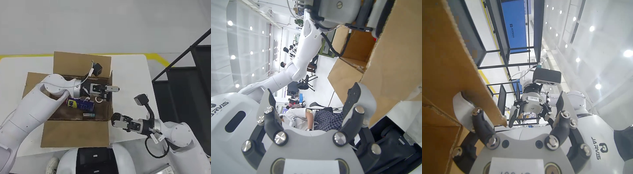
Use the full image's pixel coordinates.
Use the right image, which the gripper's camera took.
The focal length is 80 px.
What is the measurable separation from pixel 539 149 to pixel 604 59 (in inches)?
181.99

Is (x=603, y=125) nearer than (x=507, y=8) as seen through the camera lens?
Yes

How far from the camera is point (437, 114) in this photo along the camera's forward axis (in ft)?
0.46

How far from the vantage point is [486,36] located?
2.11 metres

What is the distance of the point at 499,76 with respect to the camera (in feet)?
8.76

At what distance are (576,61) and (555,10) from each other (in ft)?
10.06

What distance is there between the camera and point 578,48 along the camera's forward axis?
3.98 metres

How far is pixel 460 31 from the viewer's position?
0.68 meters

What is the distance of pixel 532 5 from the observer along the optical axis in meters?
2.25

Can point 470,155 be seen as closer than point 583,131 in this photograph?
Yes

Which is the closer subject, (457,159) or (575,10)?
(457,159)

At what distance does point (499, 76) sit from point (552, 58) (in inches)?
157.43

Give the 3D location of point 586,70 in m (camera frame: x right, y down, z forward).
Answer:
(3.251, -0.911, 3.875)

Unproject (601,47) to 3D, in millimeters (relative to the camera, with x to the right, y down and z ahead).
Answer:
(3324, -1726, 3053)

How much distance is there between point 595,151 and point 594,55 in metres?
4.70

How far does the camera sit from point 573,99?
423 millimetres

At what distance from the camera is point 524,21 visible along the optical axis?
7.120 feet
